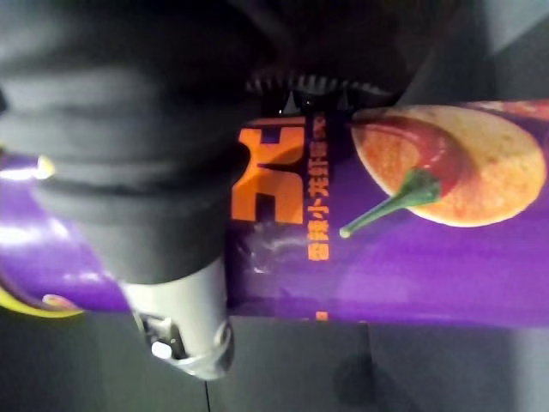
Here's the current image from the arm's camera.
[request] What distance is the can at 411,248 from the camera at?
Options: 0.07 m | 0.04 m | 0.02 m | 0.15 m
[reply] 0.07 m
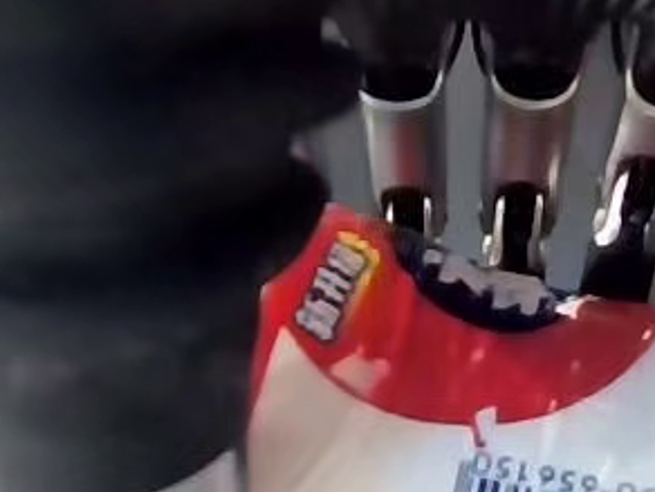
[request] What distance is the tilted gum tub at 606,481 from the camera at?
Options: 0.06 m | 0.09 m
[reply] 0.09 m
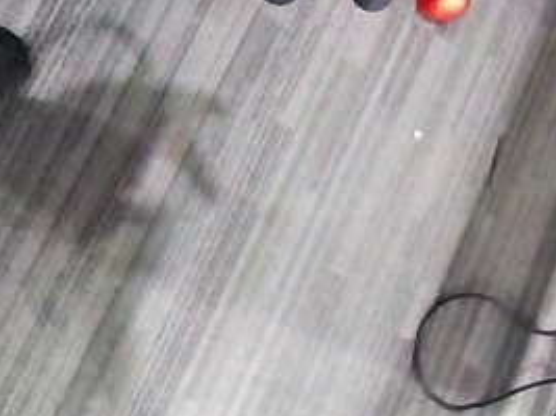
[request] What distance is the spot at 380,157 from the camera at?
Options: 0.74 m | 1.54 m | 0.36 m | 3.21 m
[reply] 0.74 m
